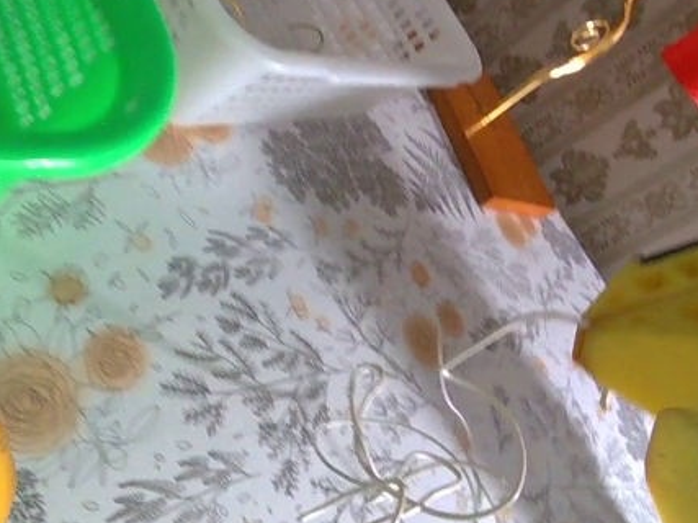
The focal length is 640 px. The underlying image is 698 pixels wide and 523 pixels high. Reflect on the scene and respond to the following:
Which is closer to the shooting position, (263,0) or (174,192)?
(174,192)

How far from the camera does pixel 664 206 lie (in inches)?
27.98

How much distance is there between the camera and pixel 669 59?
583 millimetres

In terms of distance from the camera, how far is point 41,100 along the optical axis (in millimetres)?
271

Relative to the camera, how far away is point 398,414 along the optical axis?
0.385m

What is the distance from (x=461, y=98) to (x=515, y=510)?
1.285ft

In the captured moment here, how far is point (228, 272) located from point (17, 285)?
4.40 inches

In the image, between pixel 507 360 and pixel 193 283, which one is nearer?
pixel 193 283

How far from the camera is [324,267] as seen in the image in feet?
1.321

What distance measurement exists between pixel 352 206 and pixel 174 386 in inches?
8.07

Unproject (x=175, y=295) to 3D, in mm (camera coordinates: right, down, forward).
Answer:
(-87, 17, 316)

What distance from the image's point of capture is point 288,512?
30.3 centimetres

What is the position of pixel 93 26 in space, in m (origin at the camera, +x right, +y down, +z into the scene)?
(-0.107, -0.098, 0.254)

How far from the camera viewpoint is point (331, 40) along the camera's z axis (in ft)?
1.677

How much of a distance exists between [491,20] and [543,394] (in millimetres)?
489

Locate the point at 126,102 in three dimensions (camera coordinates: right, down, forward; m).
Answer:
(-0.082, -0.059, 0.227)

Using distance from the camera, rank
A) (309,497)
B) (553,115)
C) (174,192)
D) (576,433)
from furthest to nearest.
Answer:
1. (553,115)
2. (576,433)
3. (174,192)
4. (309,497)

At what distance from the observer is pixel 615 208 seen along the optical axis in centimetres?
74.1

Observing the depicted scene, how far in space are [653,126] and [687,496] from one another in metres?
0.699

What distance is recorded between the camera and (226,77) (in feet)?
1.001

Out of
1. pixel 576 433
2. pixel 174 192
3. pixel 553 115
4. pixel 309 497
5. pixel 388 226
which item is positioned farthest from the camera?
pixel 553 115

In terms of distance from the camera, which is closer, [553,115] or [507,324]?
[507,324]

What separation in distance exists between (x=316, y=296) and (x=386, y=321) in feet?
0.189
